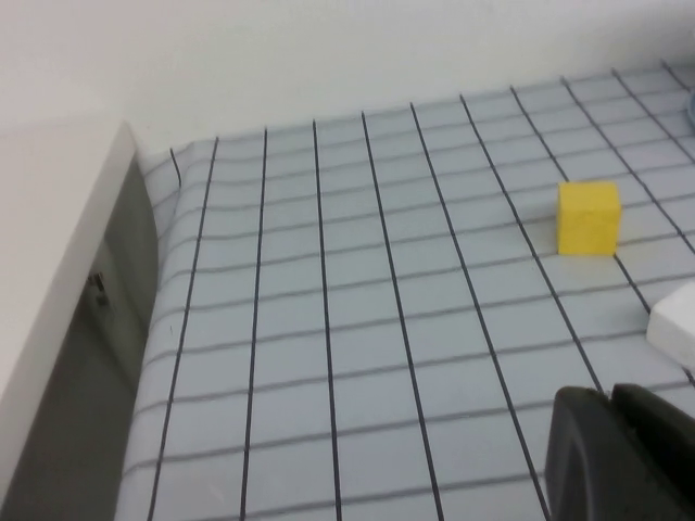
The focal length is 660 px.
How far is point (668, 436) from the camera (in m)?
0.095
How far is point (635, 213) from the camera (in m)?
0.500
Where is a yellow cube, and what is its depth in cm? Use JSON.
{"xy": [586, 217], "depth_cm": 45.0}
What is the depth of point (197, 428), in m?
0.391
